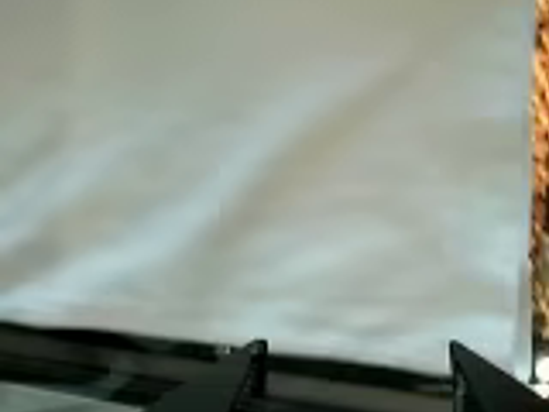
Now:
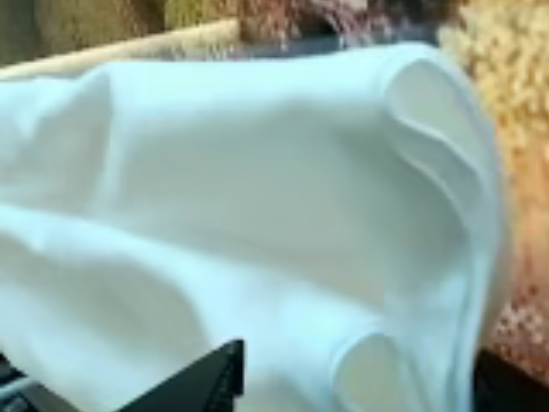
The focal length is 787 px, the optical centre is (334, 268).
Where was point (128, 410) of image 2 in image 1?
on the gripper
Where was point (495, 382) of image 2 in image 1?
on the gripper
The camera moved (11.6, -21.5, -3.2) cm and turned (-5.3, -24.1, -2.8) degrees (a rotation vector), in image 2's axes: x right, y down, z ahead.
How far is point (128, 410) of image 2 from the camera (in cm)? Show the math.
Same point in image 1: it moves with the camera, so can't triangulate
Depth by eye ≈ 13.0 cm
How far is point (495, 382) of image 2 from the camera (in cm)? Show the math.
Same point in image 1: it moves with the camera, so can't triangulate
Depth by eye ≈ 14.4 cm
